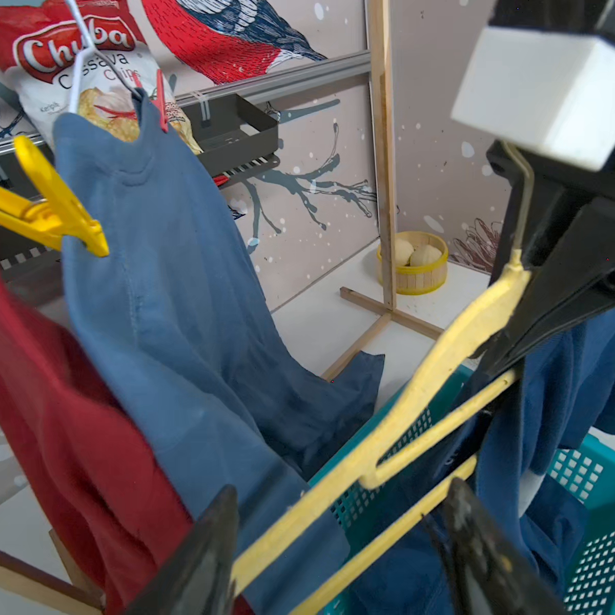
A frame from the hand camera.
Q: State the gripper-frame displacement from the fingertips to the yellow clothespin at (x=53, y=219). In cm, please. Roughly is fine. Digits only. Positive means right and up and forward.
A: [-10, +6, +6]
